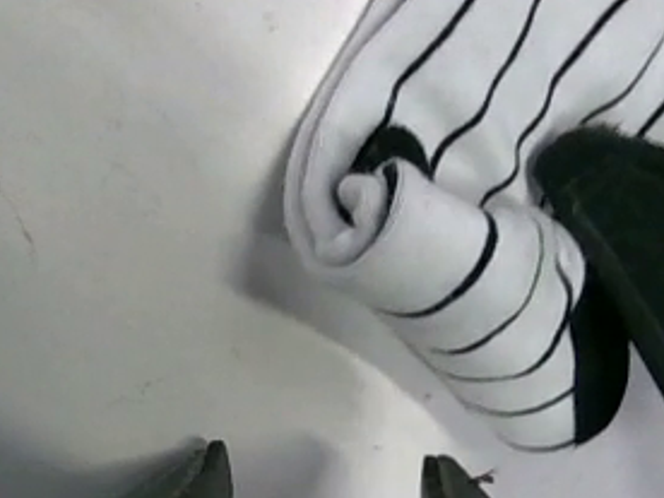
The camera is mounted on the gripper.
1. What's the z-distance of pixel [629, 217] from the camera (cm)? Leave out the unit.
16.8
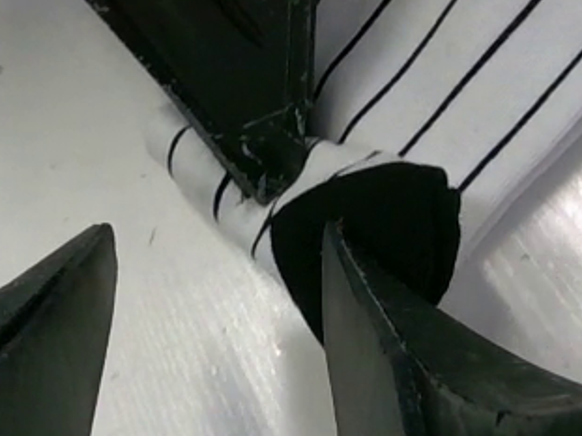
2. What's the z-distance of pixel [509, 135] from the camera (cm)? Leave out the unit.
16.6
